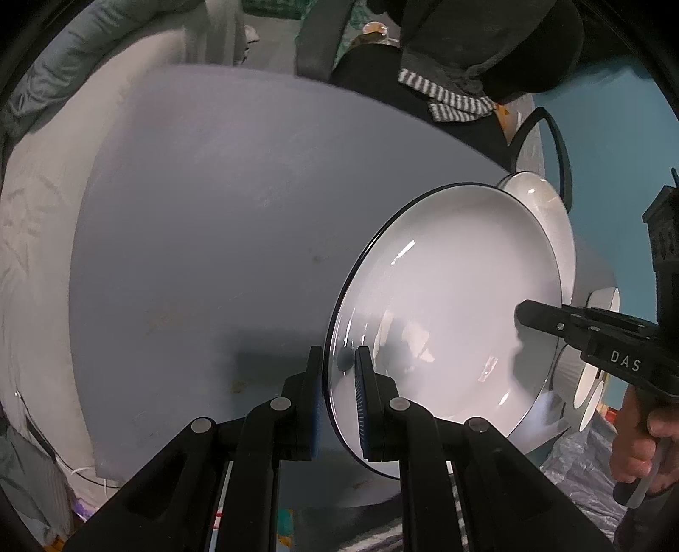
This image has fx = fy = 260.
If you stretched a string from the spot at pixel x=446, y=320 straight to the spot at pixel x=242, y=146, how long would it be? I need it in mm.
160 mm
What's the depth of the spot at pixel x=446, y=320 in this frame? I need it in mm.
133 mm
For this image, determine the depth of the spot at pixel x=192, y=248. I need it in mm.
138 mm
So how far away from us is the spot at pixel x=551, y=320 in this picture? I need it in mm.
123 mm
